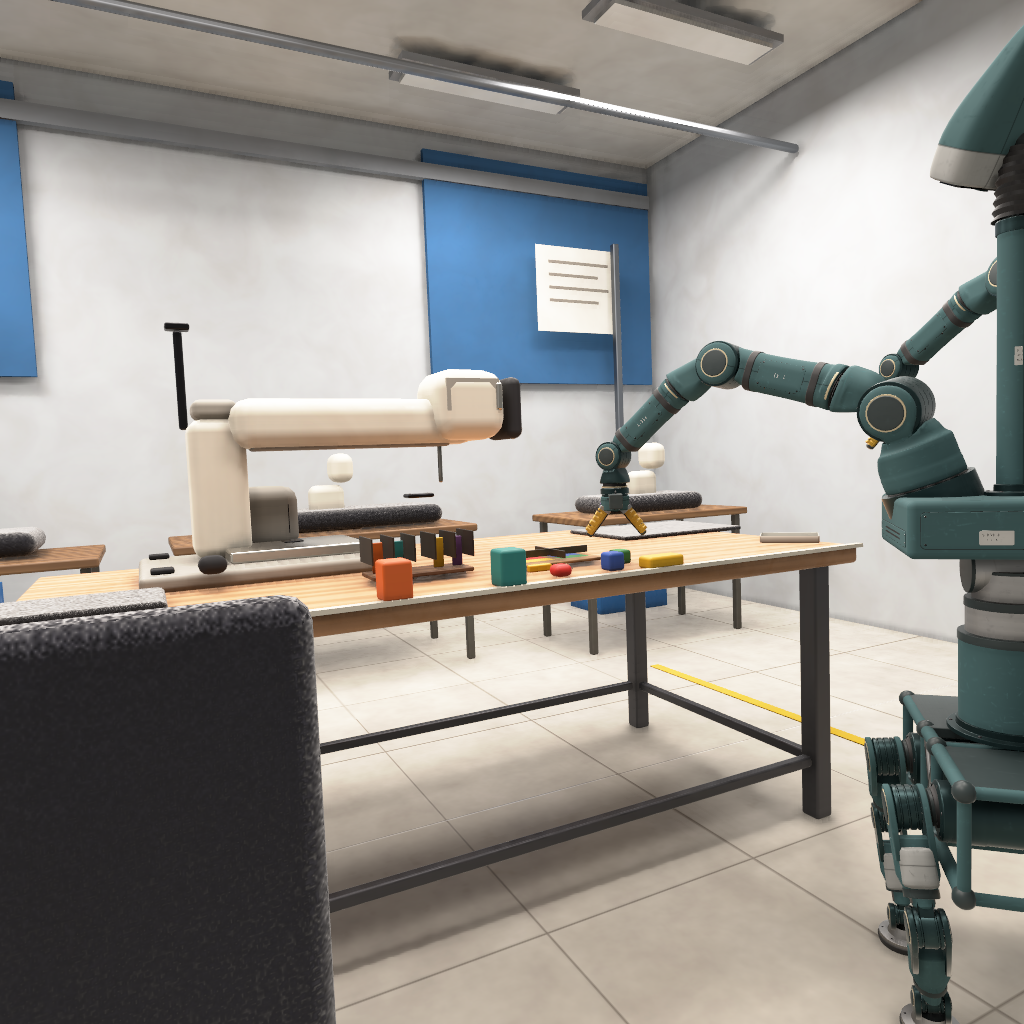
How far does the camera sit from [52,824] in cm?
52.0

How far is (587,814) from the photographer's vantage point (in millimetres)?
2157

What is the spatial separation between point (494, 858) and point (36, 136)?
4516 millimetres

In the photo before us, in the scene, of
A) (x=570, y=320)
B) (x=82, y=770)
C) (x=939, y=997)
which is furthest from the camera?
(x=570, y=320)

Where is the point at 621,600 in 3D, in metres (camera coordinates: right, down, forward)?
(0.732, 0.592, 4.957)

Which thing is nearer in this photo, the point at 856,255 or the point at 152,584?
the point at 152,584

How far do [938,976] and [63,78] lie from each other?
5335 mm

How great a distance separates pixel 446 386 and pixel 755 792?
1.526 metres

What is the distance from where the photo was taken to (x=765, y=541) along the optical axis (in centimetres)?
213.1

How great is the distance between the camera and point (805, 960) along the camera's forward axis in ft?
4.930

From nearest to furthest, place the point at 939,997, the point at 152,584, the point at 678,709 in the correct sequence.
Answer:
the point at 939,997
the point at 152,584
the point at 678,709

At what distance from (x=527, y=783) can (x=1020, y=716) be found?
57.73 inches

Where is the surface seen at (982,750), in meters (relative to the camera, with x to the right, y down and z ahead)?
(0.828, 0.420, 1.304)

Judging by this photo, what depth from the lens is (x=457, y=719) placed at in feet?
8.183

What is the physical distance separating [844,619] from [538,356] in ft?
8.908

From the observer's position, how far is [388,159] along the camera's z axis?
4.843m

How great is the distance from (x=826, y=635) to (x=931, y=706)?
532 millimetres

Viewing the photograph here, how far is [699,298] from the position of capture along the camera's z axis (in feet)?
17.754

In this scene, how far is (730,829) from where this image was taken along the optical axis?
2.038 metres

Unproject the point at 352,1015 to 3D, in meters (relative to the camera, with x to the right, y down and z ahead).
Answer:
(-0.301, 0.952, 1.401)

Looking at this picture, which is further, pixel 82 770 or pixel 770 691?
pixel 770 691

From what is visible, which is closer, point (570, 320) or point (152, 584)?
point (152, 584)

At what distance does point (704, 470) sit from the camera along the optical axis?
5485 mm
